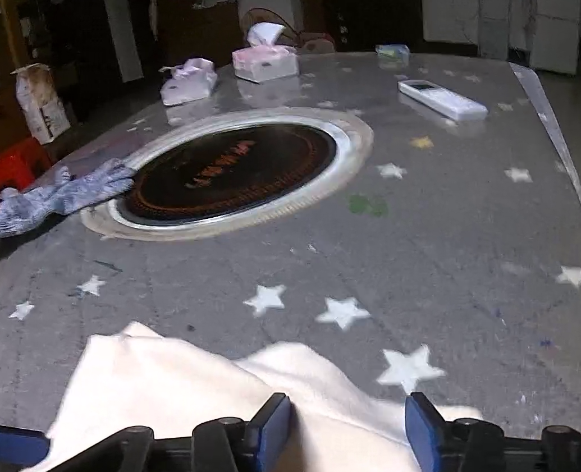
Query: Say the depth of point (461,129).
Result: 42.6 cm
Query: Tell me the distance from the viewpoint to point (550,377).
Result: 16.2 cm
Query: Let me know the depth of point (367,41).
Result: 435.4 cm
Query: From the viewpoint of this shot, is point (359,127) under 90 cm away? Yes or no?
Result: yes
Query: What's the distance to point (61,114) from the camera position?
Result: 203.0 cm
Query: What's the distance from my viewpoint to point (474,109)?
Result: 43.9 cm
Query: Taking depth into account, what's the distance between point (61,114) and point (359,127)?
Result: 216.5 cm
